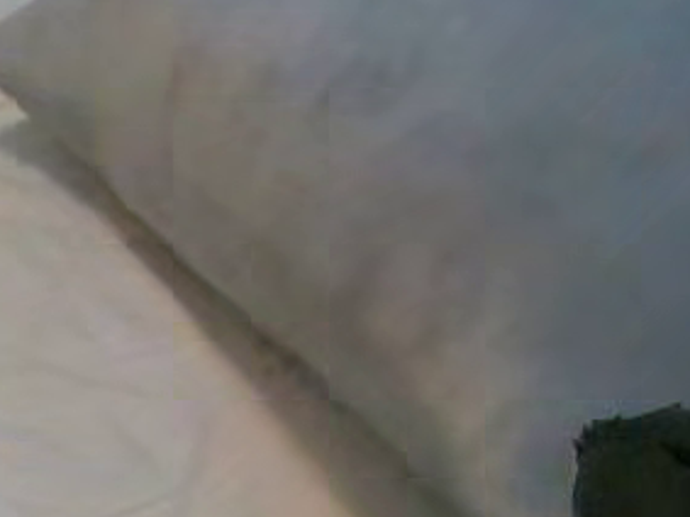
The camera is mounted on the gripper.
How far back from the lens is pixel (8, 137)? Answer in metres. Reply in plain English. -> Along the camera's viewing axis, pixel (8, 137) is 0.526m out.
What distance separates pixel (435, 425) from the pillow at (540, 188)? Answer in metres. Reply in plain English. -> The real-world distance between pixel (435, 425) and the pillow at (540, 188) is approximately 0.065m.
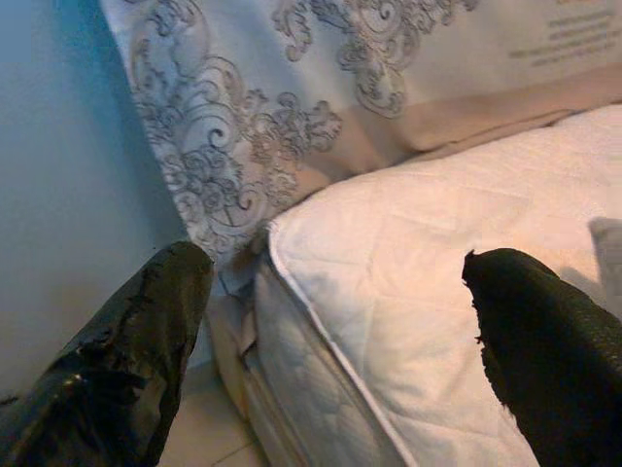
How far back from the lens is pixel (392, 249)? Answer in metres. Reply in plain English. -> Along the camera's viewing axis, pixel (392, 249) is 0.449m out.
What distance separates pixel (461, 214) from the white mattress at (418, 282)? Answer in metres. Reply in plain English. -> The real-world distance between pixel (461, 214) and the white mattress at (418, 282) is approximately 0.137m.
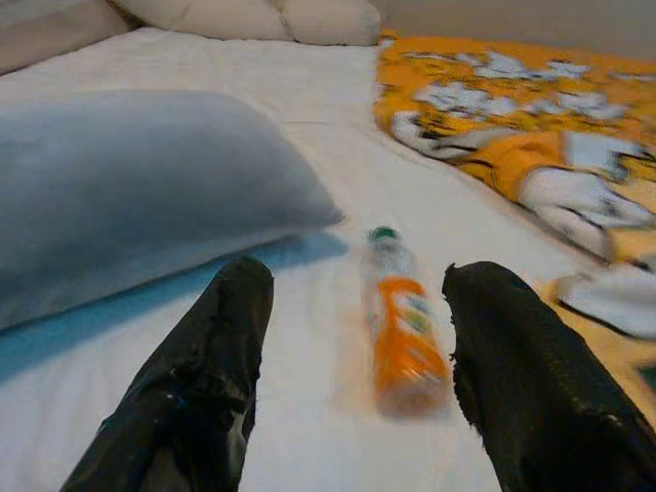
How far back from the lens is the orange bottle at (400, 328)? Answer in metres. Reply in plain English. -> Along the camera's viewing axis, the orange bottle at (400, 328) is 0.309m out.
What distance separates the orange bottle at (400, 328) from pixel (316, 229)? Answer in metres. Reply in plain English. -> The real-world distance between the orange bottle at (400, 328) and pixel (316, 229) is approximately 0.142m.
